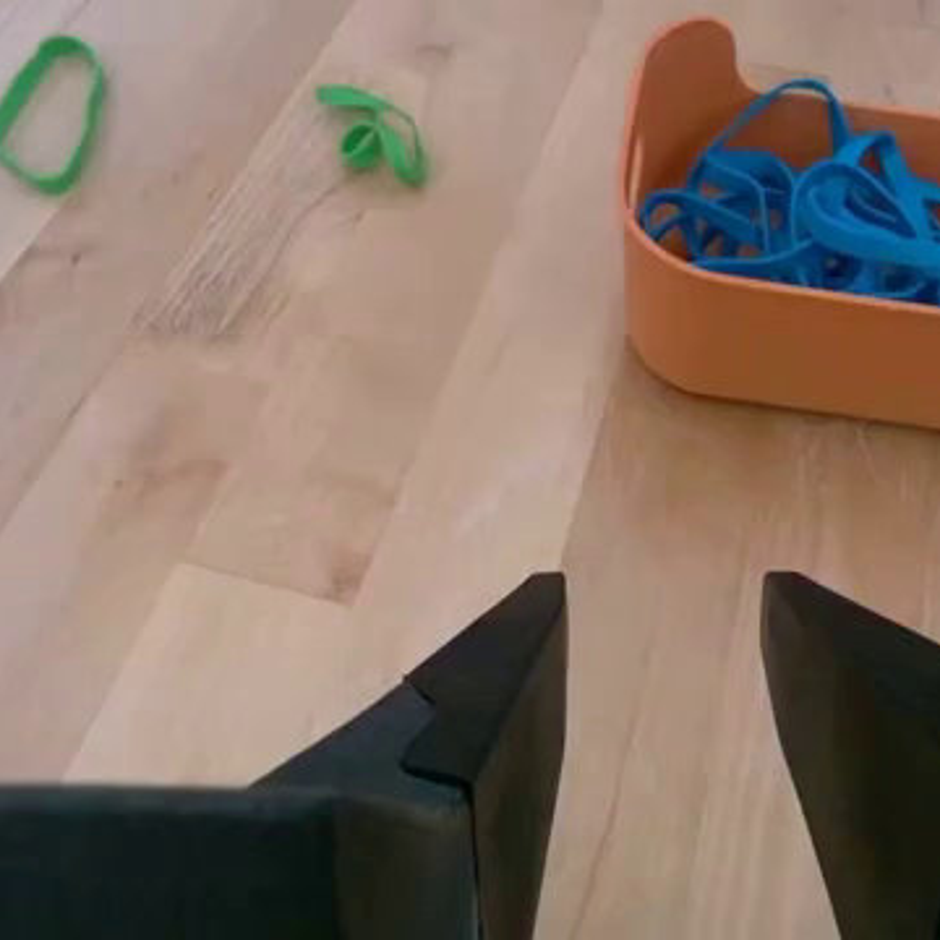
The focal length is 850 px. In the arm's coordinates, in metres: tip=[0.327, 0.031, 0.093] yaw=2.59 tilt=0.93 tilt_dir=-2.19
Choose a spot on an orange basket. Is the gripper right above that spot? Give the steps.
Orange basket: at (896, 348)
Going straight down, the gripper lands at: (603, 797)
Gap right in the picture ≈ 0.069 m
Gap up in the picture ≈ 0.095 m
Picture right, in the arm's axes = (cos(yaw), sin(yaw)) = (cos(2.59), sin(2.59)) = (-0.852, 0.524)
Picture up, in the arm's axes = (-sin(yaw), cos(yaw)) = (-0.524, -0.852)
Move = gap right × picture right + gap up × picture up = 0.069 × (-0.852, 0.524) + 0.095 × (-0.524, -0.852) = (-0.109, -0.045) m
Target = tip + move = (0.327, 0.031) + (-0.109, -0.045) = (0.218, -0.014) m
Distance to move = √((-0.109)² + (-0.045)²) = 0.118 m
Lined up (within 0.02 m)? 0.118 ≥ 0.02, so no
